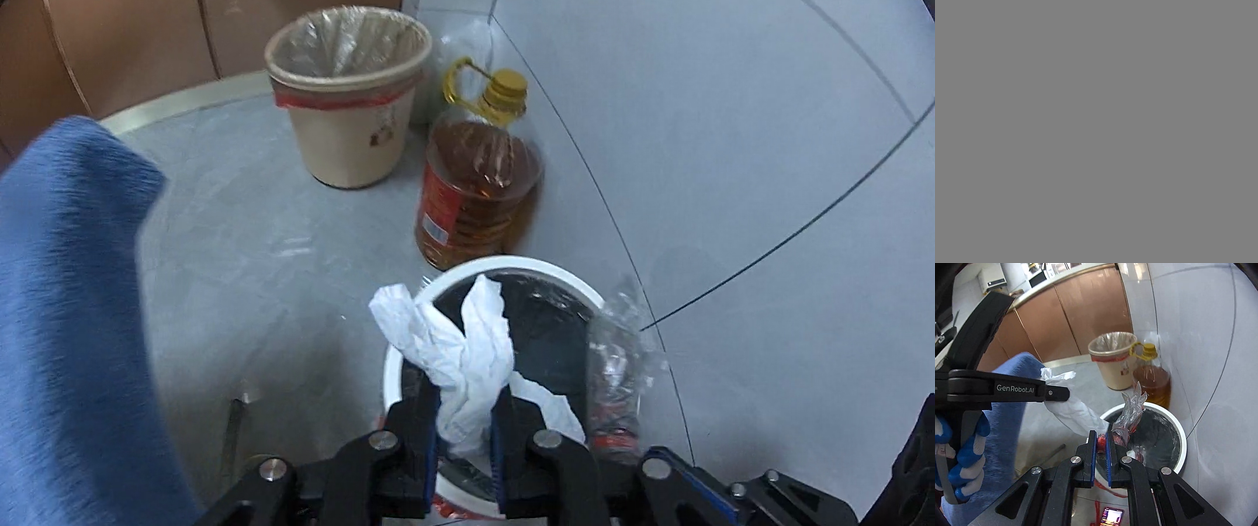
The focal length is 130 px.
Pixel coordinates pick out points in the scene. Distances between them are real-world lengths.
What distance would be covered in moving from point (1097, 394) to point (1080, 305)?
643mm

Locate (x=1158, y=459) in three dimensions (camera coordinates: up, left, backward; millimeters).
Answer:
(-197, -192, -323)

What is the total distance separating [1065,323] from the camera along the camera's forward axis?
869 mm

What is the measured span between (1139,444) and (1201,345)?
40.2 cm

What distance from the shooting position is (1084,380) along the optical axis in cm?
95.4

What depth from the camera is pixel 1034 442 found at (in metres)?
0.685

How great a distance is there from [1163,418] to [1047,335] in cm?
107.1

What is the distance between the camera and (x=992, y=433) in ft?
0.570

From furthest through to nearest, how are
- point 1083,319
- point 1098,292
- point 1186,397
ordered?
point 1083,319
point 1098,292
point 1186,397

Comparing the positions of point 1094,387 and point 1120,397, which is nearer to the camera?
point 1120,397

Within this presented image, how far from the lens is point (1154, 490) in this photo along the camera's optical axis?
57 mm

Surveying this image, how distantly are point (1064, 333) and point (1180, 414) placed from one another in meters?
0.979

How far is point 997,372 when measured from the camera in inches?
13.00

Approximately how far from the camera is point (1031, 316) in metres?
0.842

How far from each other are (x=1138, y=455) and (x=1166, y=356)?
422 millimetres

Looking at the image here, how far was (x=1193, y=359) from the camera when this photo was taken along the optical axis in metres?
0.207

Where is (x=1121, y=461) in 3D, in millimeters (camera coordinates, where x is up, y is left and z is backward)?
(-44, -17, -75)

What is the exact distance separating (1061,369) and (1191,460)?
47.10 inches

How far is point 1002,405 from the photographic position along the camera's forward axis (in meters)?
0.219

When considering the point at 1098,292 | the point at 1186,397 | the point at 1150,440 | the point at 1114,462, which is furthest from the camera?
the point at 1098,292

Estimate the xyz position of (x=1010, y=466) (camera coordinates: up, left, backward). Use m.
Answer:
(-0.143, 0.179, -0.188)

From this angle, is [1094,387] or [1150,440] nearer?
[1150,440]

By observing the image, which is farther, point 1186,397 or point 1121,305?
point 1121,305
